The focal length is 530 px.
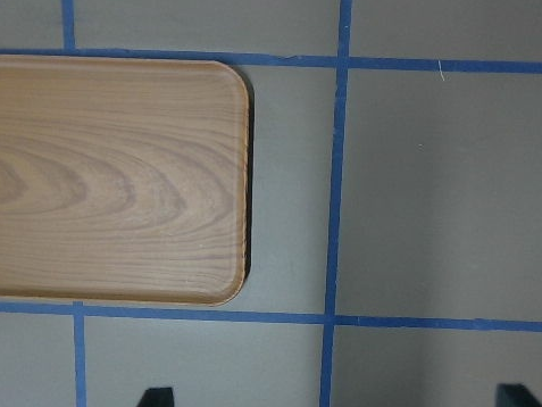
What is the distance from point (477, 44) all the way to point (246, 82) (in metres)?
0.206

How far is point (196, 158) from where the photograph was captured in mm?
482

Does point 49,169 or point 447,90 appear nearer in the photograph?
point 447,90

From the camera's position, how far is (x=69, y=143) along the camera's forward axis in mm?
487

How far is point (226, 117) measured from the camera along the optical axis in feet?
1.557

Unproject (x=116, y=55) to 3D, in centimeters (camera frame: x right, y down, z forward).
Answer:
(-13.7, -13.2, 47.3)

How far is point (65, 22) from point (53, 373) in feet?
1.097

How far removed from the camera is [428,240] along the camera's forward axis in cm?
48.4

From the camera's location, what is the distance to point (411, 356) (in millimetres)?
504

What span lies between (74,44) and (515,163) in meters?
0.409

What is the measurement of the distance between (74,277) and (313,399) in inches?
10.22

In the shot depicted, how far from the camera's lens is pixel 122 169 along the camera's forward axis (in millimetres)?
488

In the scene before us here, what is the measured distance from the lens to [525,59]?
1.488ft

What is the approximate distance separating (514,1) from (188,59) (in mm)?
288

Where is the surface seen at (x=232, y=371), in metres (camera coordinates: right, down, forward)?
(-0.038, 0.165, 0.517)

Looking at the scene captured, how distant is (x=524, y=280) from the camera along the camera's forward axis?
0.485m

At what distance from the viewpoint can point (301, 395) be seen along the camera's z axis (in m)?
0.517

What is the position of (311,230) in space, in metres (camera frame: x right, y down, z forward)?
(0.038, 0.025, 0.489)

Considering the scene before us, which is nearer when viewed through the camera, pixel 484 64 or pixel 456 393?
pixel 484 64

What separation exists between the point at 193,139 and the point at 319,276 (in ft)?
0.569
